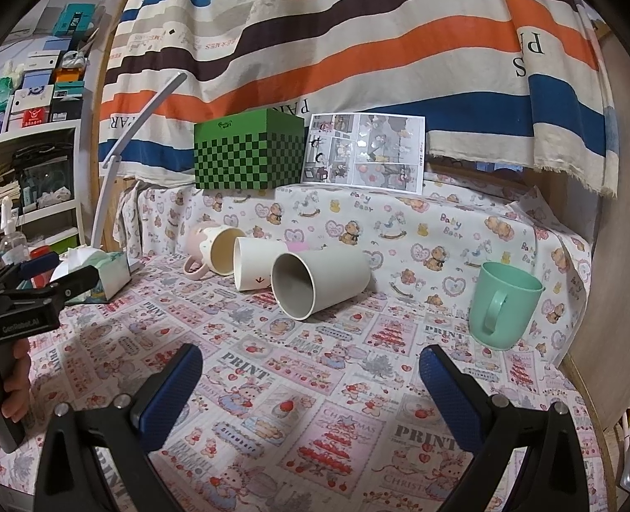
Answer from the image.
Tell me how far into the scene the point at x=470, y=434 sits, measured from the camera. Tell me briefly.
About 5.5cm.
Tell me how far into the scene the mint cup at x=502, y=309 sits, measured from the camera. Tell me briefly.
About 22.2cm.
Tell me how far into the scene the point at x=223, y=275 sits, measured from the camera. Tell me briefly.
About 41.3cm.
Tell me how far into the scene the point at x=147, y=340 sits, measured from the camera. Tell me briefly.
About 23.5cm.
